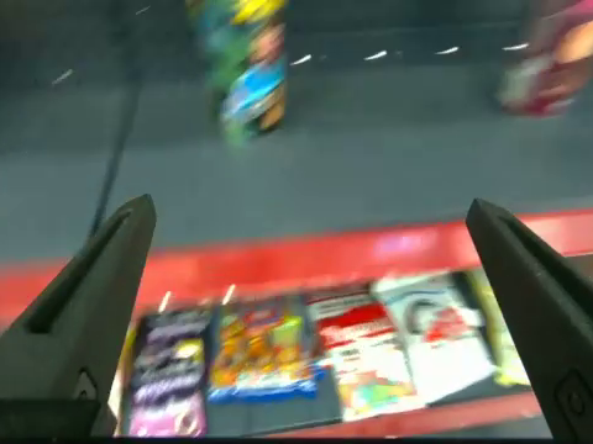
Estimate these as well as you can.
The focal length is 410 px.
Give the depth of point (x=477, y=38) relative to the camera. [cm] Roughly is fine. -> 53
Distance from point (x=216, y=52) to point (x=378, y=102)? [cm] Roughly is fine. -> 18
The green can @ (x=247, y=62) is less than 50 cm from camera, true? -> Yes.
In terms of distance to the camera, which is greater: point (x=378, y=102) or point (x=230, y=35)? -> point (x=378, y=102)
